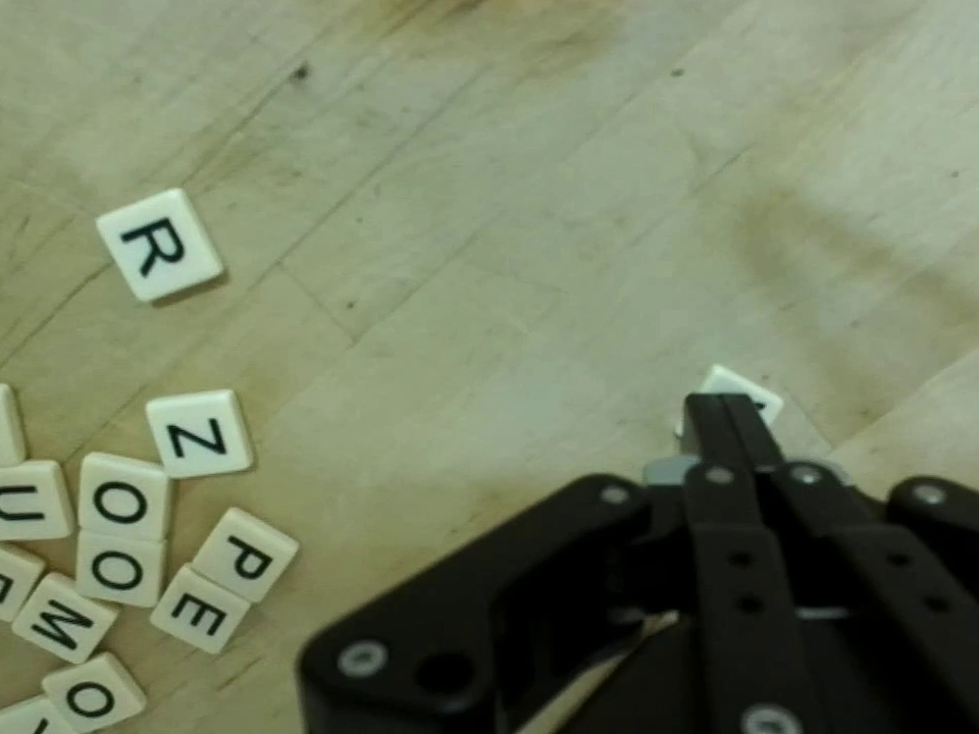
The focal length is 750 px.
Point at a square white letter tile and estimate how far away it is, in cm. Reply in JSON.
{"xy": [154, 236], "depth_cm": 15.2}
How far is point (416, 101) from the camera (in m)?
0.150
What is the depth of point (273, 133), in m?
0.151
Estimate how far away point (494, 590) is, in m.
0.098
